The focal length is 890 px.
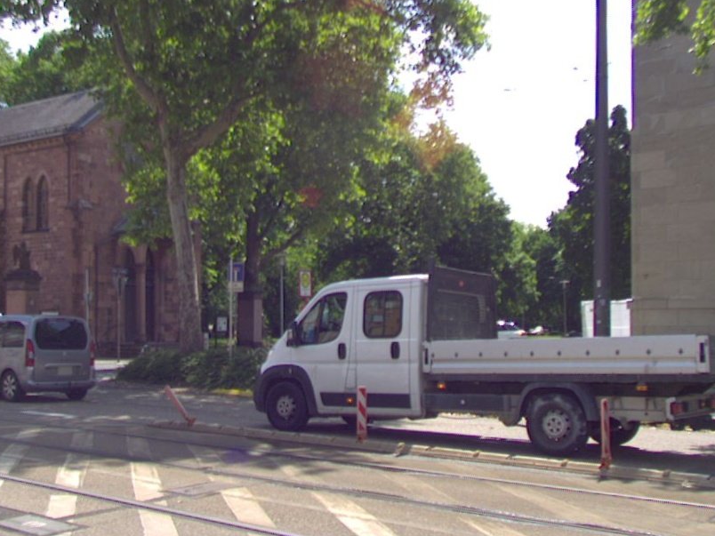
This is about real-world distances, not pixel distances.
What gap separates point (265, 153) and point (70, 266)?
41.7 feet

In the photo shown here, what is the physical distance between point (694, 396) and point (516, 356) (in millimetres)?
1950

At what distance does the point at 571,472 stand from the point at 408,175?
46.7 metres

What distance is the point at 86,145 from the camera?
127ft

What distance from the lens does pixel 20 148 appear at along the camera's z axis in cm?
3932

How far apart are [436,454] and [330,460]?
1.52m

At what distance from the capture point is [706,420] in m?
9.75

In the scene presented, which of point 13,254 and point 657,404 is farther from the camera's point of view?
point 13,254

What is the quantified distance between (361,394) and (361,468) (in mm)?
1926

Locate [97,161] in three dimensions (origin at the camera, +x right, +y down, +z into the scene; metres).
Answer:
(-11.73, -4.65, 39.12)

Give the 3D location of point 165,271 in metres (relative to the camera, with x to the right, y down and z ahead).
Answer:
(-9.44, 0.18, 42.76)

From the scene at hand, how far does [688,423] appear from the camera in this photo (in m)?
10.0

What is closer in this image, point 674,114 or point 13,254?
point 674,114

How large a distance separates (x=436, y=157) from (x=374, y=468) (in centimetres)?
4697

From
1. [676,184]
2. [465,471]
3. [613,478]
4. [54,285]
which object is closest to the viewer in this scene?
[613,478]

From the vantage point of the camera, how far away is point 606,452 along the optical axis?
902cm

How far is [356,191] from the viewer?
95.9 feet

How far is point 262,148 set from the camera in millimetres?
31209

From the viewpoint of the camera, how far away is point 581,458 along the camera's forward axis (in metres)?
10.3

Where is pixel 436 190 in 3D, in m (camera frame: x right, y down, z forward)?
(4.60, -4.52, 55.13)

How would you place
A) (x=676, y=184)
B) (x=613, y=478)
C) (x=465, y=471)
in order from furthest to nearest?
(x=676, y=184)
(x=465, y=471)
(x=613, y=478)

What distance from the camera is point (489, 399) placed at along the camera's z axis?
11.4 meters

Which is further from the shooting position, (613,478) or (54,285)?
(54,285)
